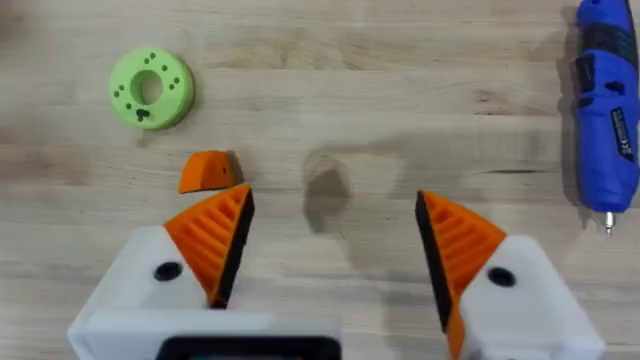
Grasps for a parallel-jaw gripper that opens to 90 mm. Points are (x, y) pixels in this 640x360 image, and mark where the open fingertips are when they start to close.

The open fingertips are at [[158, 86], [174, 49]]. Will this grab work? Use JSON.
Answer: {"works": true}

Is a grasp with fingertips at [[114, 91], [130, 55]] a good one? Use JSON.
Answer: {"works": false, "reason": "finger_hits_object"}

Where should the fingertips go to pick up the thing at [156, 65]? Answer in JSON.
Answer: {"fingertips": [[137, 135], [154, 89]]}

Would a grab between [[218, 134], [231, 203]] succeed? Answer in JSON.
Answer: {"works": false, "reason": "slips"}

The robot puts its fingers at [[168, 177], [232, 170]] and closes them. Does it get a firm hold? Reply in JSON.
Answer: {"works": true}

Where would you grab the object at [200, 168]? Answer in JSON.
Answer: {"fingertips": [[186, 213], [217, 135]]}

